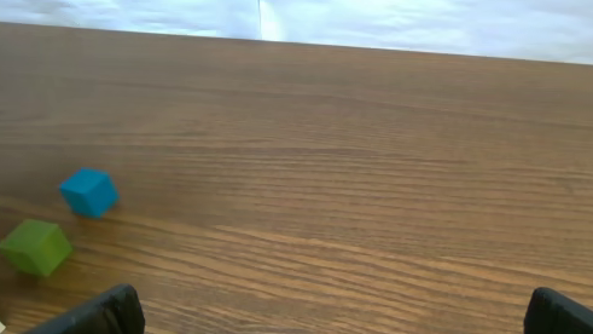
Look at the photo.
To reach the blue cube seen at [88, 191], which vertical direction in the picture must the green cube seen at [35, 246] travel?
a. up
b. down
Answer: a
Is the blue cube seen at [88, 191] wider than a width of 9 centimetres?
a. Yes
b. No
Answer: b
To get the blue cube seen at [88, 191] to the horizontal middle of the wrist-camera image, which way does it need to be moved sideways?
a. right
b. left
Answer: a
which way should the green cube seen at [35, 246] move sideways to be horizontally centered in the image? choose one please.
a. left
b. right
Answer: b
